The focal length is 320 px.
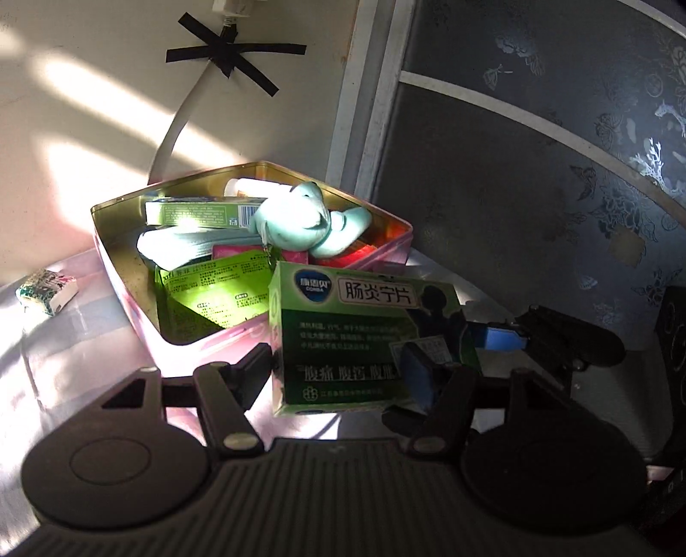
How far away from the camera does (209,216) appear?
352 millimetres

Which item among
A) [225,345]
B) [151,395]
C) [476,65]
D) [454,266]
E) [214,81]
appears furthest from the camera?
[454,266]

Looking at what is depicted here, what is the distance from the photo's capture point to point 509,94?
0.38 meters

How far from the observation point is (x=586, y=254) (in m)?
0.38

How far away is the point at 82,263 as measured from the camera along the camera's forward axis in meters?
0.33

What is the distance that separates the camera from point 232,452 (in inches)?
2.30

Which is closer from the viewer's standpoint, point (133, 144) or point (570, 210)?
point (133, 144)

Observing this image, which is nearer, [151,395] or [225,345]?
[151,395]

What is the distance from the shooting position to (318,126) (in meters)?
0.56

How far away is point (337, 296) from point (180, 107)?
0.37 m

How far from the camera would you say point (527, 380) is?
0.09m

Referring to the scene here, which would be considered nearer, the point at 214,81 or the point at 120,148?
the point at 120,148

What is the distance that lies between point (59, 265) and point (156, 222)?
0.523 feet

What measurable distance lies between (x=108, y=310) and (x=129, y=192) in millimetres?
185

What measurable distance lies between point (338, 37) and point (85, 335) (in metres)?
0.58

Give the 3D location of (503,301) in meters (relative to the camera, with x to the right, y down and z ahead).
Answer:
(0.308, 0.047, 0.523)

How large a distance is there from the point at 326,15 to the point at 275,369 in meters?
0.55

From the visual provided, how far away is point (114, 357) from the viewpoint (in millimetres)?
232

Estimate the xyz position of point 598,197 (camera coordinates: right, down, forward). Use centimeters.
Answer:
(38.5, -11.4, 33.7)

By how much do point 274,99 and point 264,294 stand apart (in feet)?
1.17

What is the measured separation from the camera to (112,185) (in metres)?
0.34

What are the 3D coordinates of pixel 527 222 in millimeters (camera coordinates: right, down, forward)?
(311, -85, 443)

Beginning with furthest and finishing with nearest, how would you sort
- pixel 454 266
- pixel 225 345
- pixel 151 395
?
pixel 454 266 → pixel 225 345 → pixel 151 395
